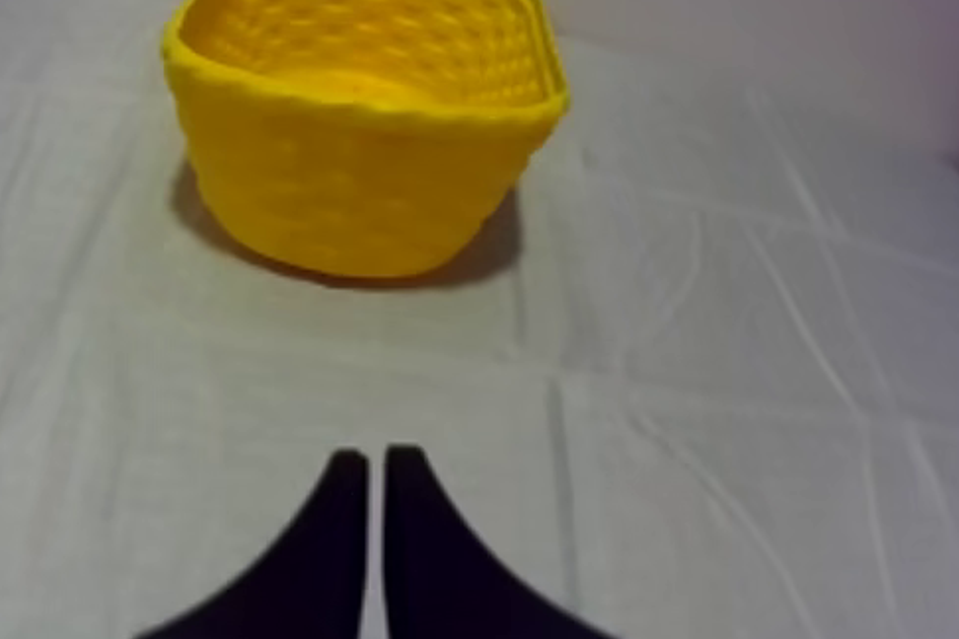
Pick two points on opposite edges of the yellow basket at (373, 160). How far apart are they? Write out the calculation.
Actual size ≈ 16.0 cm
Opposite edges: (180, 118), (559, 118)
Apparent size = 559 − 180 = 379 px
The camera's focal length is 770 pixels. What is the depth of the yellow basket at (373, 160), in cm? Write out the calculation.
Depth = focal length × actual size / apparent size = 770 × 16.0 / 379 = 32.5 cm
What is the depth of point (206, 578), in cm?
25.7
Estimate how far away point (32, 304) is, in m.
0.320
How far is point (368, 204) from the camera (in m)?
0.321
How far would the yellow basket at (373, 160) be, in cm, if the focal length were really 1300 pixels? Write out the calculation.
Depth = focal length × actual size / apparent size = 1300 × 16.0 / 379 = 54.9 cm
